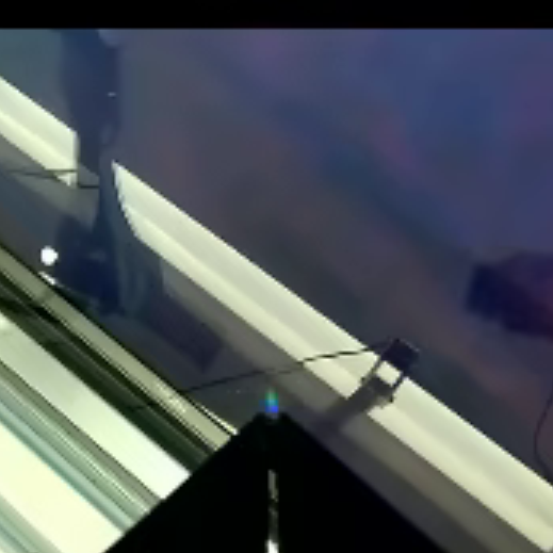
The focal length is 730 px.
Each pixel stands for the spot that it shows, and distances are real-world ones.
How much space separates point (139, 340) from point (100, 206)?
0.263ft

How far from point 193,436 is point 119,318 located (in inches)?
3.21

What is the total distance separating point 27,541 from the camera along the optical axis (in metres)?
0.41

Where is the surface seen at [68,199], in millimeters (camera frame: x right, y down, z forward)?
(-122, -45, 431)

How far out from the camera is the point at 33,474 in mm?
419

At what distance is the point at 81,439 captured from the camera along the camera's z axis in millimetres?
425

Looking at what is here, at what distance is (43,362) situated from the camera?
17.07 inches

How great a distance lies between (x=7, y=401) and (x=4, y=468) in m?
0.04

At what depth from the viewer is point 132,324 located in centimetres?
42.4

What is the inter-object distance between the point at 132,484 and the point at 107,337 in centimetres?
8.7

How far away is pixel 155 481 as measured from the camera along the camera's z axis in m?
0.41

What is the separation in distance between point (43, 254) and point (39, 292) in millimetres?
25

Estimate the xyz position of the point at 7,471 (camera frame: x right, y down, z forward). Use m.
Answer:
(-0.159, 0.115, 0.421)

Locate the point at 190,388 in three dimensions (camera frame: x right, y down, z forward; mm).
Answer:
(-49, 64, 415)

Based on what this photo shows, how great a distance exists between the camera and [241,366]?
0.40 meters

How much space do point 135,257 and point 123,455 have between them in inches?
4.55

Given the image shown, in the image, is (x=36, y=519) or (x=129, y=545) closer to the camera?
(x=129, y=545)

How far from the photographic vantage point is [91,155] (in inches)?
16.44

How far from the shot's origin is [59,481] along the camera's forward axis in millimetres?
416

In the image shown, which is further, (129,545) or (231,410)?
(231,410)

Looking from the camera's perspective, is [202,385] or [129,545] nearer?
[129,545]
